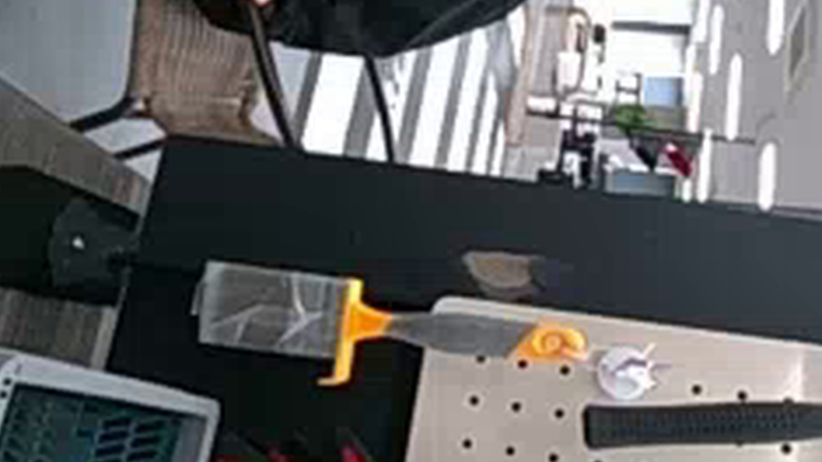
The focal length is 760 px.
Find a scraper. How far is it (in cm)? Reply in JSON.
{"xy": [274, 309], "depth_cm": 47.9}
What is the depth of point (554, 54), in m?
4.925
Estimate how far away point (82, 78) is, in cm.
164.9
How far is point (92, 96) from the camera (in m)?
1.687
